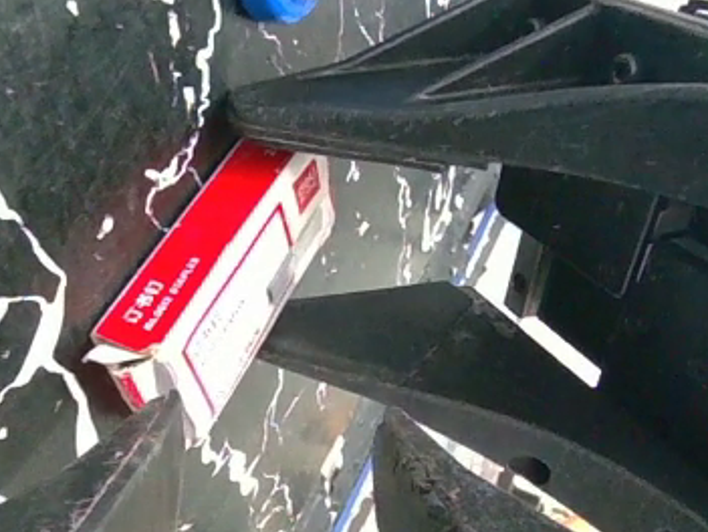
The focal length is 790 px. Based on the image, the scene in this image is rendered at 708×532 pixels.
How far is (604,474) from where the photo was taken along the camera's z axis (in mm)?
169

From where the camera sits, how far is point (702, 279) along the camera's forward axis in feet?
0.55

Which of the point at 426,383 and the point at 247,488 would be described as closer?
the point at 426,383

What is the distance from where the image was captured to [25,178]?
120 mm

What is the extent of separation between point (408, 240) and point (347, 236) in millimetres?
84

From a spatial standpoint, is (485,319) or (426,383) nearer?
(426,383)

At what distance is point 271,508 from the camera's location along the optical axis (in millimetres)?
282

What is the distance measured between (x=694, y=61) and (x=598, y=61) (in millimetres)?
24

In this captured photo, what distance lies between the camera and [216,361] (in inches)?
6.43

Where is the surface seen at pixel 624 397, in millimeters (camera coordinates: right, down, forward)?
(63, 31, 189)

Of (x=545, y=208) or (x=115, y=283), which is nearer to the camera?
(x=115, y=283)

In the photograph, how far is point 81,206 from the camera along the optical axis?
134mm

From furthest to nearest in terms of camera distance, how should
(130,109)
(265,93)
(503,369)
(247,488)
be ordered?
(247,488) → (503,369) → (265,93) → (130,109)

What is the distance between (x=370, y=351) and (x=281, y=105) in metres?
0.06

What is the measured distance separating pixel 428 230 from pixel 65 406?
254 millimetres

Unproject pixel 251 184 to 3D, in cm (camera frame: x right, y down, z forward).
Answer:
(-2.2, -1.7, 16.9)

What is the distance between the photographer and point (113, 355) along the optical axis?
147 millimetres

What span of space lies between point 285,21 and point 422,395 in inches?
3.45

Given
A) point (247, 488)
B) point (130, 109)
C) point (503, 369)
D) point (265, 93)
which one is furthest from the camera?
point (247, 488)

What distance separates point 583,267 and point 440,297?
38 mm

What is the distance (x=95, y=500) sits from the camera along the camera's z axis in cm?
9.1

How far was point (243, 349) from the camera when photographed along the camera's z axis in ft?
0.57

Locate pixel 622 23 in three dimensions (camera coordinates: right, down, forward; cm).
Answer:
(5.5, -5.0, 17.2)
